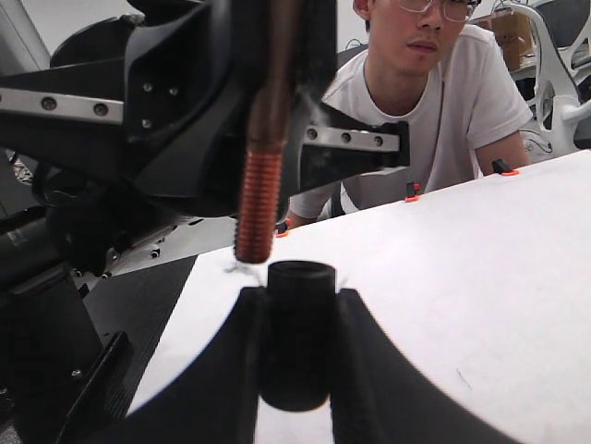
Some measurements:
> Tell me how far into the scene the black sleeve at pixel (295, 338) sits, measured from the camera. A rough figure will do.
10 centimeters from the camera.
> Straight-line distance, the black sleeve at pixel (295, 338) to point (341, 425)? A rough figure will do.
Approximately 2 centimeters.
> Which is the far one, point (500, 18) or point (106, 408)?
Point (500, 18) is farther.
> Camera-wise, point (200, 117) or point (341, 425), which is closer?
Point (341, 425) is closer.
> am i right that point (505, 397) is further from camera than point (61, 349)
no
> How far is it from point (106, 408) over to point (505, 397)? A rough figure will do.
Around 30 centimeters, point to point.
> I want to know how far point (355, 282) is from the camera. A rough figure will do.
46 centimeters.
